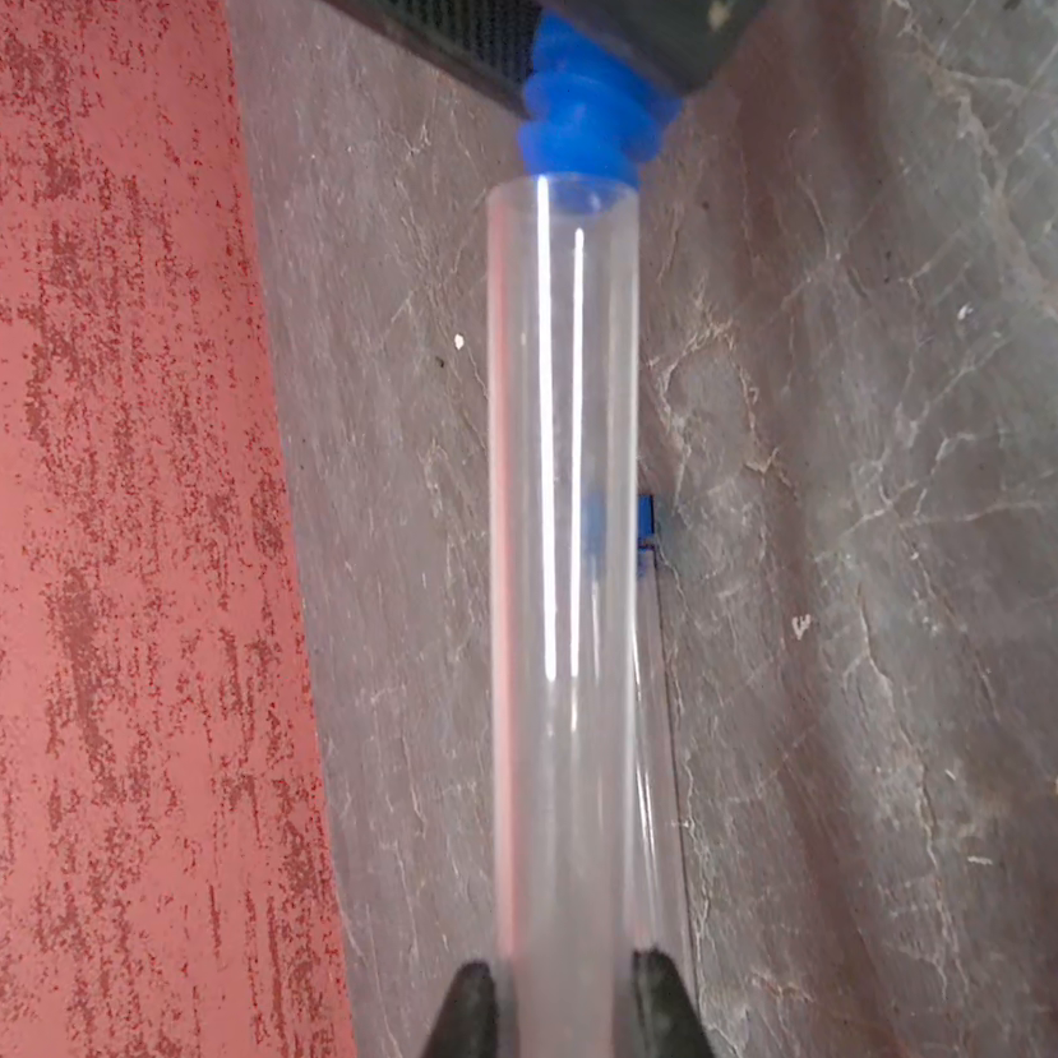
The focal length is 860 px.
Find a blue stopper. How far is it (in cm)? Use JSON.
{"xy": [604, 116], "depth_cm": 8.5}
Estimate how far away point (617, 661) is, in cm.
8.9
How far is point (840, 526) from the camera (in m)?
0.171
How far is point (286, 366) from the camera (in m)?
0.547
